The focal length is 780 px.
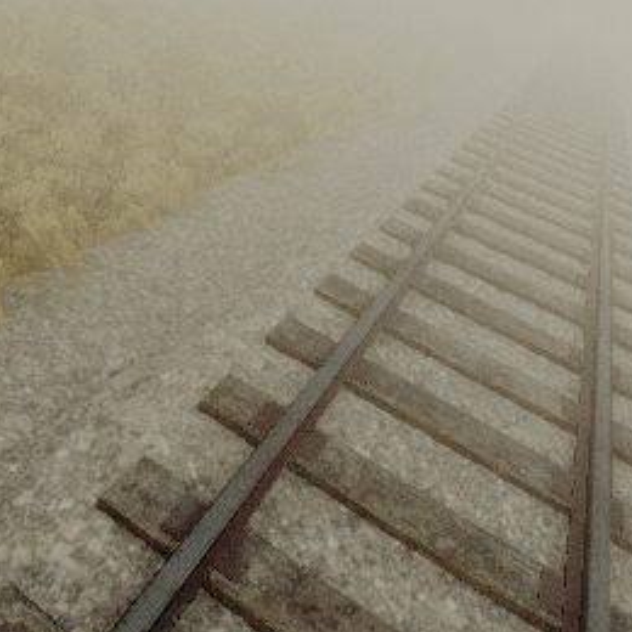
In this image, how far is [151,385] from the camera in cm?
444

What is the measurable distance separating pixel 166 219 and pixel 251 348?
2080 mm

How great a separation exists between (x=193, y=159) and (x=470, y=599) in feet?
19.8

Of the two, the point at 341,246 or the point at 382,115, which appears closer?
the point at 341,246

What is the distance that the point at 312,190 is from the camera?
866 centimetres

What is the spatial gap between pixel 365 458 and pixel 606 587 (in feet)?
3.90

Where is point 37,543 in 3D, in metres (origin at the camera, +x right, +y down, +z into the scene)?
(-1.14, 0.92, 3.20)

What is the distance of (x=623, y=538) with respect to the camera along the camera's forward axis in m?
4.98

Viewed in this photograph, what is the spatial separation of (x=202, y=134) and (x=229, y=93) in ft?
7.27

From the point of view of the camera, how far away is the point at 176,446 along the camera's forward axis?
406 cm

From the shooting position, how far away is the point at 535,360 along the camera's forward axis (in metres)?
6.69

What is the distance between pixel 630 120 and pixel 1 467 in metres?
21.8

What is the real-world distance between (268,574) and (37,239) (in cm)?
300

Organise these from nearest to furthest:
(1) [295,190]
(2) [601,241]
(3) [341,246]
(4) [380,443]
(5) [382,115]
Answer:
(4) [380,443]
(3) [341,246]
(1) [295,190]
(2) [601,241]
(5) [382,115]

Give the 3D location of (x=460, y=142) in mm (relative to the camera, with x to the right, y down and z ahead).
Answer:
(2196, -2797, 12729)

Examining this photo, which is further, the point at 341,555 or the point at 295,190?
the point at 295,190

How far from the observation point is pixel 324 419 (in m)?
4.81

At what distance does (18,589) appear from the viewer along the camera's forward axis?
295 cm

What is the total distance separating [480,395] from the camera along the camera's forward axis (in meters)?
5.84

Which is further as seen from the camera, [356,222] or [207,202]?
[356,222]

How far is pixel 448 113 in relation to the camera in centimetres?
1535

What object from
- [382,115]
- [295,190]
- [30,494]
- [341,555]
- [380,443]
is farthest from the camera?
[382,115]

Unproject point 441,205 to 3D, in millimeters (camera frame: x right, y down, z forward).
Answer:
(1378, -1327, 9396)
